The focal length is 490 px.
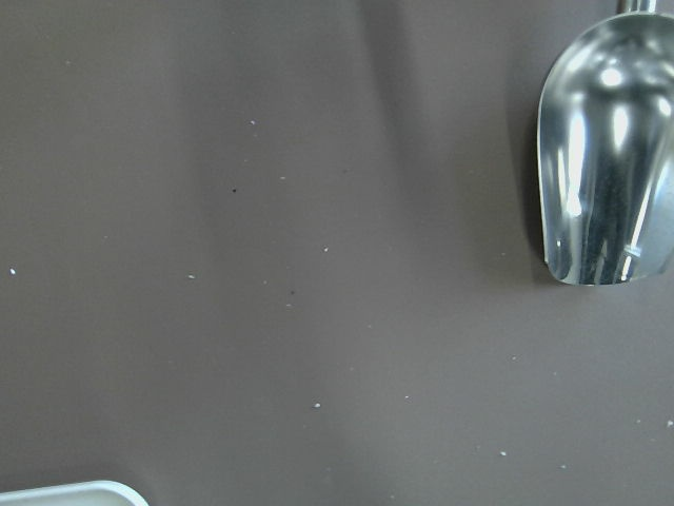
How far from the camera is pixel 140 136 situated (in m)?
0.31

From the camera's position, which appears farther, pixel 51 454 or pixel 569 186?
pixel 51 454

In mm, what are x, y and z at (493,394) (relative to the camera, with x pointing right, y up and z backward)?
(96, -89, -302)

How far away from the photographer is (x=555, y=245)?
0.929 ft

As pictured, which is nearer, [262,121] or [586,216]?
[586,216]

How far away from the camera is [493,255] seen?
30.3cm

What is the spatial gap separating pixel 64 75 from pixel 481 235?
28.3cm

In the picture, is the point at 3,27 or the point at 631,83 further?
the point at 3,27

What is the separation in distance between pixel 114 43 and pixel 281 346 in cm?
22.0

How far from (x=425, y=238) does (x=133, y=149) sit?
19.3 centimetres

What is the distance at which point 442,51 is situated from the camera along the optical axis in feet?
1.00

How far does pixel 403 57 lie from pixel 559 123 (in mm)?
102

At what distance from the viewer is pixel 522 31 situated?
0.30 metres

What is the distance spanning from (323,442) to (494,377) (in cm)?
11.3

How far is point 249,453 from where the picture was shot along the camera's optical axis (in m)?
0.30

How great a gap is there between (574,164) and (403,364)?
0.15 metres

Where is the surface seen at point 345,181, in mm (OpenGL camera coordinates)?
(5, 44, -305)

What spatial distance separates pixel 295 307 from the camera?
1.001 ft

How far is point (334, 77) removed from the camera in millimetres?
306

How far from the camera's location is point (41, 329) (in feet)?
1.01

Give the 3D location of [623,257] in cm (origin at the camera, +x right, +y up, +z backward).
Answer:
(16.5, -0.4, -28.2)
